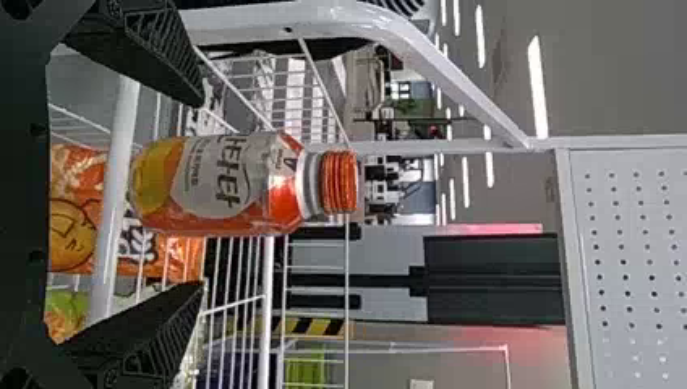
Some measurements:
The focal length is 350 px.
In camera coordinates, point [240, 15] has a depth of 0.20 metres.
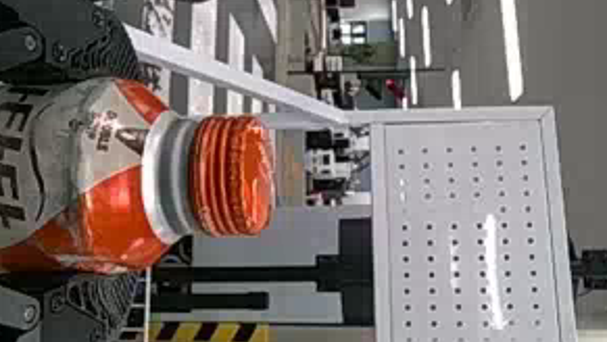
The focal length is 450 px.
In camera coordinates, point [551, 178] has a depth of 0.46 metres.
